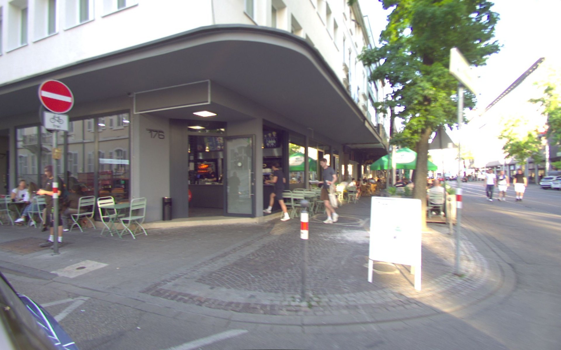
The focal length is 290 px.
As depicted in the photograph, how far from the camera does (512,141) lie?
1695 inches

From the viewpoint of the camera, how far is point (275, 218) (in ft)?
30.8

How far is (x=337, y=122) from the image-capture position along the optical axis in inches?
447

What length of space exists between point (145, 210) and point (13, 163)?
21.1 ft

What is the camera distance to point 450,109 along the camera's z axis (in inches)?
303

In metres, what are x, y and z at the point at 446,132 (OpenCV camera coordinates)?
(5.16, -1.22, 8.84)

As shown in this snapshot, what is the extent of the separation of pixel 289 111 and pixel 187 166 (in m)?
3.69

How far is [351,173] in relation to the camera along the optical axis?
23.3 metres

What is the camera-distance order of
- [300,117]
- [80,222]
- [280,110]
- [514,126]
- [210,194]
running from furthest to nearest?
[514,126] → [210,194] → [300,117] → [280,110] → [80,222]

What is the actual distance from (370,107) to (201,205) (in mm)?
7119

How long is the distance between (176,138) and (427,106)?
6996mm

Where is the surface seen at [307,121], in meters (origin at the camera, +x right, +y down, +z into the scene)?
(1.20, -1.96, 11.23)

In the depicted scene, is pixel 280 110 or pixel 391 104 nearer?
pixel 391 104

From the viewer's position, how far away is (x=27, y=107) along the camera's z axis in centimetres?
892

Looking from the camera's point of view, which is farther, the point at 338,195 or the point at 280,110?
the point at 280,110

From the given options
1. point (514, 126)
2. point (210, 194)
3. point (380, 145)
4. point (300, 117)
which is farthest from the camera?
point (514, 126)

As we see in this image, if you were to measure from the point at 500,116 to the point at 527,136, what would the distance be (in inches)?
179

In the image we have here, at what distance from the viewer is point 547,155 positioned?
4340 cm

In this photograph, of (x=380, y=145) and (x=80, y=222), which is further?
(x=380, y=145)

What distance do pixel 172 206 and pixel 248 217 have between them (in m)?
2.14

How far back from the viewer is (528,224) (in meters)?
9.24

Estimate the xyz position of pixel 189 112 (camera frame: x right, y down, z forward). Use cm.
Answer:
(-226, -157, 763)

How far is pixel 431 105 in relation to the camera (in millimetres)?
7873
